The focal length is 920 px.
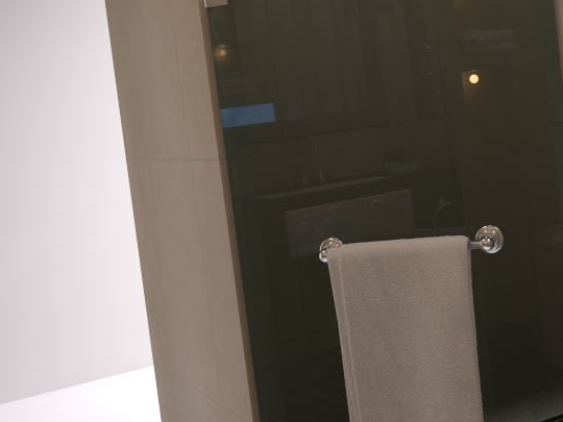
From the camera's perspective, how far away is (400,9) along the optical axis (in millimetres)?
5315

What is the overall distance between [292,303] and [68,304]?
1.26m

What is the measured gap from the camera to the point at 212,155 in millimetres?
2199

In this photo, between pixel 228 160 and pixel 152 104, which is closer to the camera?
pixel 152 104

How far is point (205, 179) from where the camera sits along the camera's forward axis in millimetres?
2264

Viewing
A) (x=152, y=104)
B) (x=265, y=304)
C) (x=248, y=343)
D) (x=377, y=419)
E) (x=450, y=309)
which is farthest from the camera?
(x=265, y=304)

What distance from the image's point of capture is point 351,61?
17.6ft

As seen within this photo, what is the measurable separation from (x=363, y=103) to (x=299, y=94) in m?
0.39

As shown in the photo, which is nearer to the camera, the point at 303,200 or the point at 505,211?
the point at 505,211

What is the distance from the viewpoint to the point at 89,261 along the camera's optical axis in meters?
4.84

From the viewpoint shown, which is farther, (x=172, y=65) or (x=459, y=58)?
(x=459, y=58)

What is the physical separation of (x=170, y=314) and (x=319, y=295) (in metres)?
2.66

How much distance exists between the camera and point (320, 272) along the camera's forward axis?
533cm

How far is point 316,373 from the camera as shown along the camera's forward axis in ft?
17.3

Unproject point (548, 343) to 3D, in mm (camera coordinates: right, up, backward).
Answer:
(1425, -705, -4909)

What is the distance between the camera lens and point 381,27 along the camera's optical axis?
17.5 feet

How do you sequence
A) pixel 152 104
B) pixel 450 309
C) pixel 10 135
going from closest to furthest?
1. pixel 450 309
2. pixel 152 104
3. pixel 10 135

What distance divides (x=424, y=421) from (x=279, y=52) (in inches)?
149

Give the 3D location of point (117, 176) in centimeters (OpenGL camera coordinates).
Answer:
(-85, 18, -487)

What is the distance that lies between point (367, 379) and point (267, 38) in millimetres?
3761

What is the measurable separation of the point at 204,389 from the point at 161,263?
1.32ft

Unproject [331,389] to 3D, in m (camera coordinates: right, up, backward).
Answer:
(0.28, -0.99, -5.23)

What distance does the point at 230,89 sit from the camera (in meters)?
5.22
